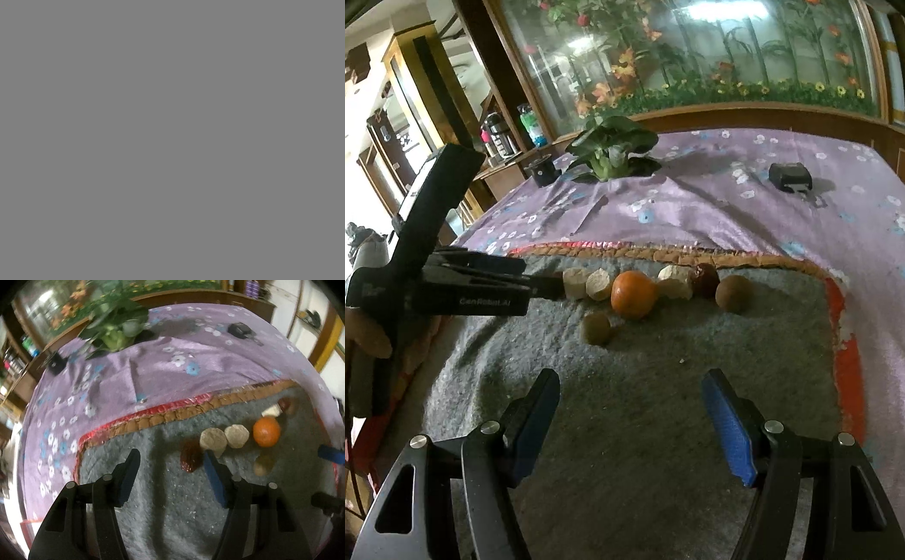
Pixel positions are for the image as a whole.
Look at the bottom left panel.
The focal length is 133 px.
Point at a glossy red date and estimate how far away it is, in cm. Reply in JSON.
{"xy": [191, 459], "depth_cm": 12.1}
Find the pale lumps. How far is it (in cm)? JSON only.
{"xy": [213, 440], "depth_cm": 12.2}
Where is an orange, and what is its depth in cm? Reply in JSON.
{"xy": [266, 432], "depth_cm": 10.8}
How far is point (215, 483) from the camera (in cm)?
8.2
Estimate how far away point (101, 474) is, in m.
0.130
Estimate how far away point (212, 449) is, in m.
0.119
